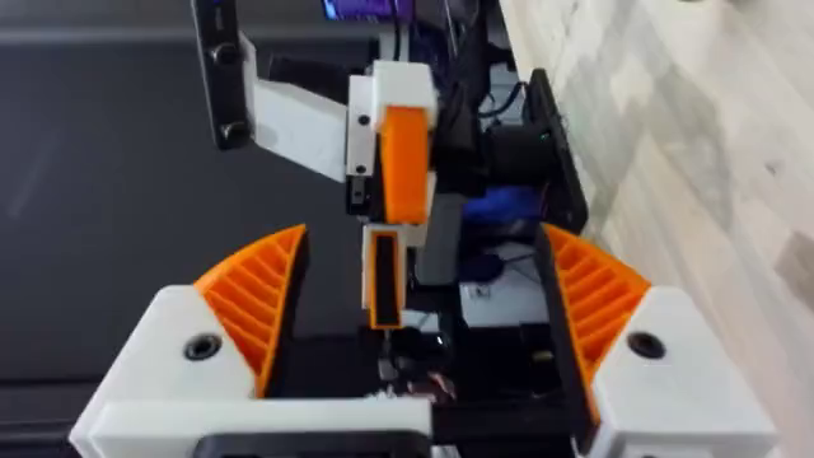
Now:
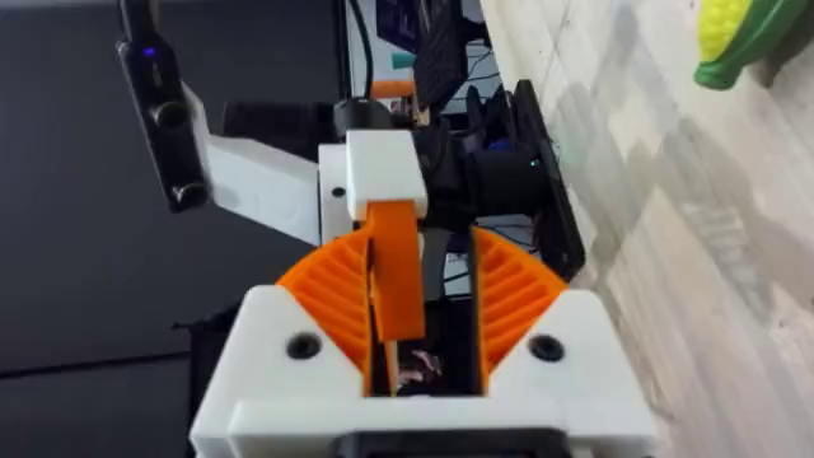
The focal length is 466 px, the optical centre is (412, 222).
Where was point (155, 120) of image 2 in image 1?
[214, 58]
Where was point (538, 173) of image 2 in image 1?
[547, 146]
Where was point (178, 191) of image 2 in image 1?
[225, 129]
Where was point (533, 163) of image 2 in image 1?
[543, 136]
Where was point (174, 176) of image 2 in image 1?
[224, 115]
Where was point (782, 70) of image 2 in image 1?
out of view
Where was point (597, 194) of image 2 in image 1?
[599, 151]
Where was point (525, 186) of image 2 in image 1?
[535, 156]
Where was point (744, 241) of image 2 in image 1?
[717, 145]
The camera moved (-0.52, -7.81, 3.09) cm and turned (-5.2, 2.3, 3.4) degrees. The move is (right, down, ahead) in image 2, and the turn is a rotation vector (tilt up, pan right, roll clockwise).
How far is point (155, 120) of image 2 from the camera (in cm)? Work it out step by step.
Match in image 1: (214, 58)
Lens distortion: small
With the camera's turn undone = (214, 58) rotated by (5.2, -2.3, -3.4) degrees = (172, 19)
Shift in y = 19 - 120 = -101 px
Pixels from centre = 19 - 222 = -203 px
Depth = (focal length × move down - pixels from centre × move ahead) / shift = (466 × (-7.81) - (-203) × 3.09) / (-101) = (-3639.46 - (-627.27)) / (-101) = -3012.19 / (-101) = 29.8 cm
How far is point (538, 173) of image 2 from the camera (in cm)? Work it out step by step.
Match in image 1: (547, 146)
Lens distortion: small
With the camera's turn undone = (547, 146) rotated by (5.2, -2.3, -3.4) degrees = (523, 95)
Shift in y = 95 - 173 = -78 px
Pixels from centre = 95 - 222 = -127 px
Depth = (focal length × move down - pixels from centre × move ahead) / shift = (466 × (-7.81) - (-127) × 3.09) / (-78) = (-3639.46 - (-392.43)) / (-78) = -3247.03 / (-78) = 41.6 cm
